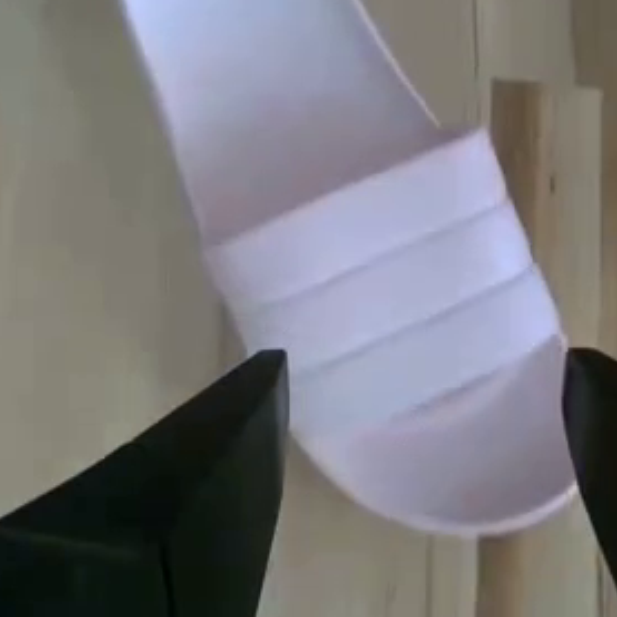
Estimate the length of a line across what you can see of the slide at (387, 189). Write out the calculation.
True span ≈ 9.3 cm
Edge pixels: (207, 260), (493, 148)
Span in pixels = √((493 − 207)² + (260 − 148)²) = 307 px
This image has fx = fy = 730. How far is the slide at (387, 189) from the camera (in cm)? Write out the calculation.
Depth = focal length × true span / span in pixels = 730 × 9.3 / 307 = 22.1 cm
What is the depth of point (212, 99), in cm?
25.3
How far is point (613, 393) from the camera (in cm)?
9.0
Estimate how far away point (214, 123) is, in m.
0.254
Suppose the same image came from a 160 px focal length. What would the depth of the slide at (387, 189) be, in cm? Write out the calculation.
Depth = focal length × true span / span in pixels = 160 × 9.3 / 307 = 4.8 cm
